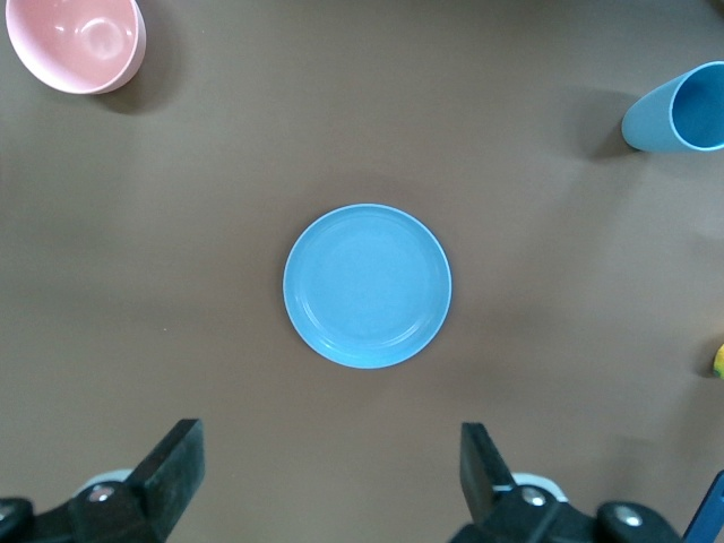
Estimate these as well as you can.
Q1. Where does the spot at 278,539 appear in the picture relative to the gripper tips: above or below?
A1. below

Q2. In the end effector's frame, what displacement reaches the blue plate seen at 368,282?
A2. 1.8 cm to the right, then 0.5 cm up, then 37.5 cm forward

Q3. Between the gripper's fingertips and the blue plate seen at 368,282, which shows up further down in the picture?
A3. the gripper's fingertips

